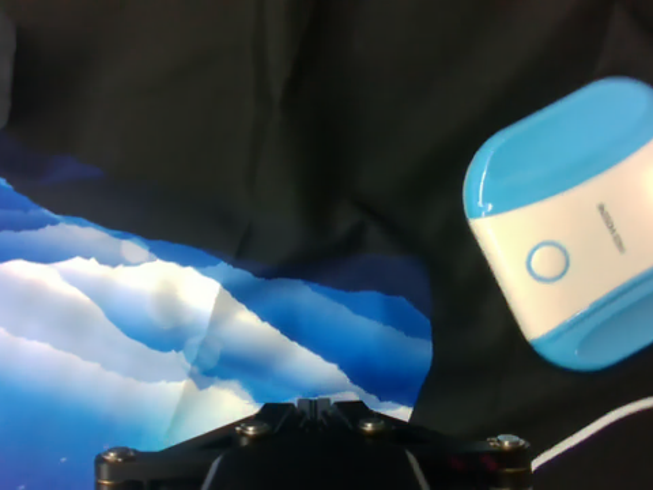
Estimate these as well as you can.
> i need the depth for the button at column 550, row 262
39.7cm
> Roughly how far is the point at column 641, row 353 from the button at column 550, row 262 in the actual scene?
10.9cm
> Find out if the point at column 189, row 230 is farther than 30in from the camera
no
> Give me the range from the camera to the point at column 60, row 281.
40.0cm
